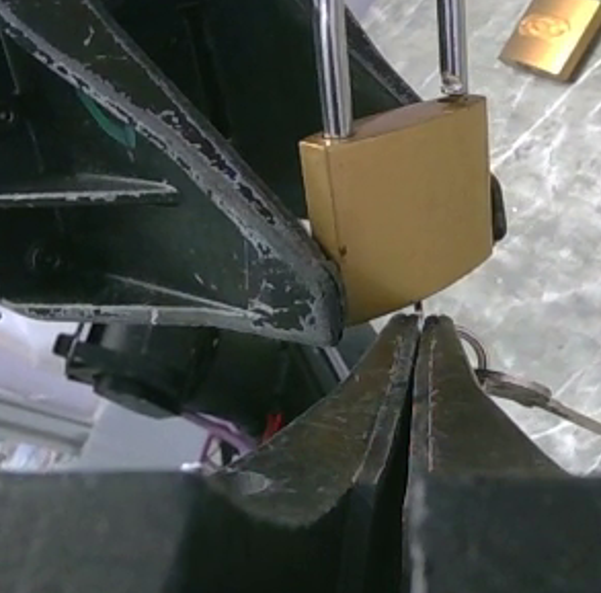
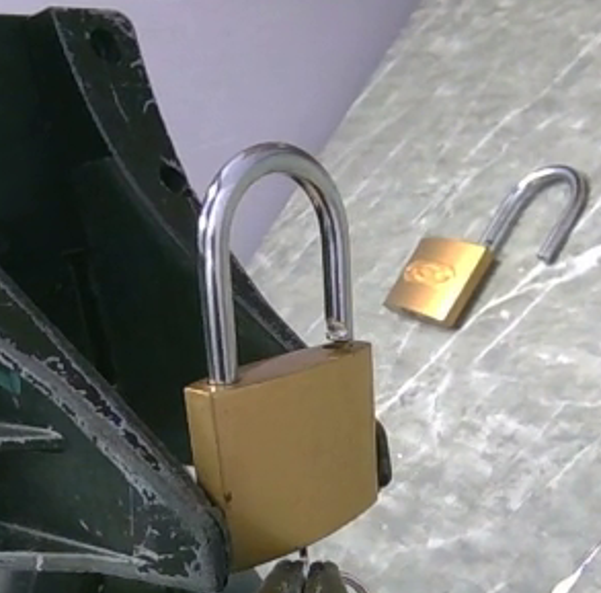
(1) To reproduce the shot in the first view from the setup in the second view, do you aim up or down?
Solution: down
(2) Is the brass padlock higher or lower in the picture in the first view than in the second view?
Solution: higher
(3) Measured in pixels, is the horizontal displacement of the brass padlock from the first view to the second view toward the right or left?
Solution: left
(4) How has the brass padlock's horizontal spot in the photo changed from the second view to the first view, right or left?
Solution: right
